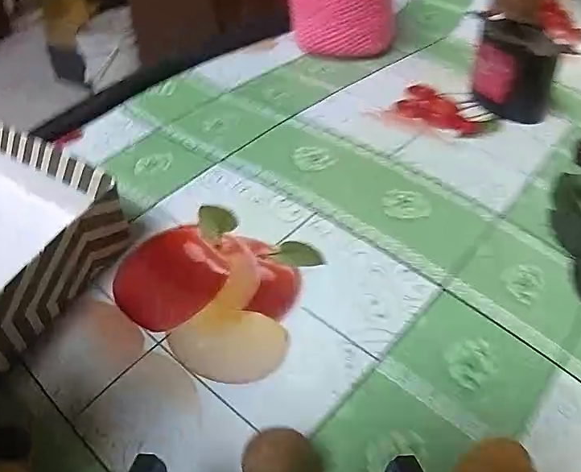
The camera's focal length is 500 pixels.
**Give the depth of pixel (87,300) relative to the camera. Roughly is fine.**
0.20 meters, roughly.

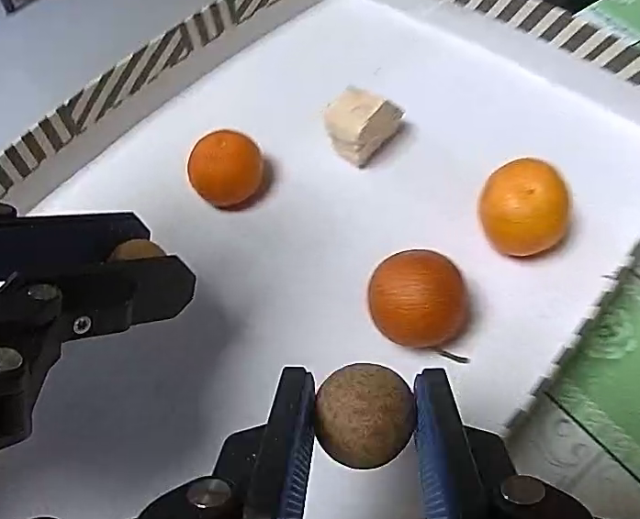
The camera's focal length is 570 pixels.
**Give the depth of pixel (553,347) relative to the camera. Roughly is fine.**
0.17 meters, roughly.

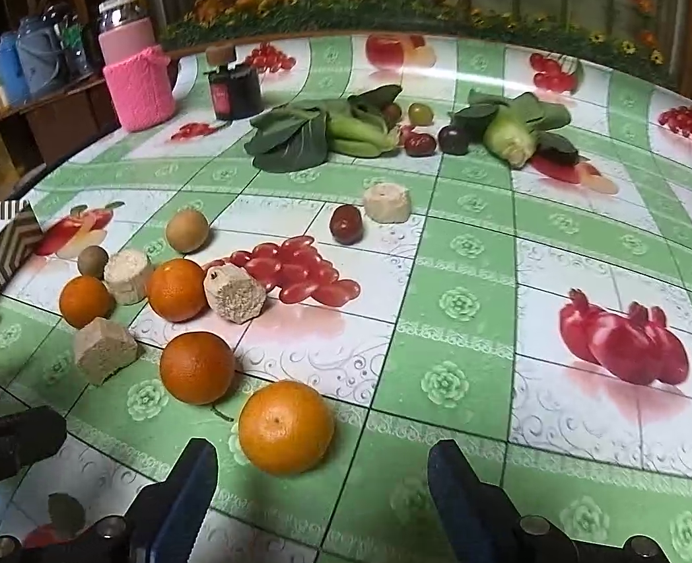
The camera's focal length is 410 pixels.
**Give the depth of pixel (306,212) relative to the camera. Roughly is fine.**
0.26 meters, roughly.

